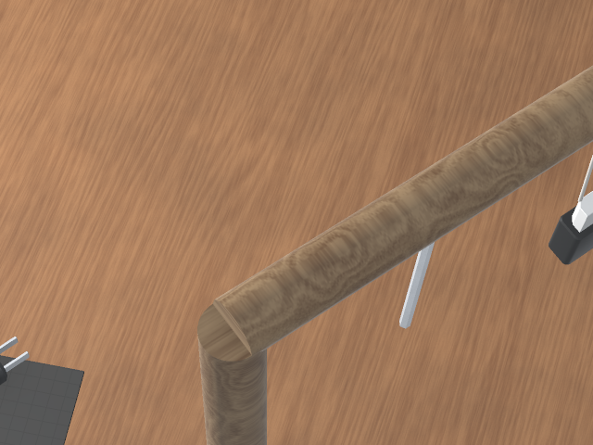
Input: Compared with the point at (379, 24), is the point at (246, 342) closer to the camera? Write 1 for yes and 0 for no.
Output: 1
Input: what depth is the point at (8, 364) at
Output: 102.5 centimetres from the camera.
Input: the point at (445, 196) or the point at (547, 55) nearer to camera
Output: The point at (445, 196) is nearer.
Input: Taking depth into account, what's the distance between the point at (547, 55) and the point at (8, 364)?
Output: It comes to 42.4 centimetres.
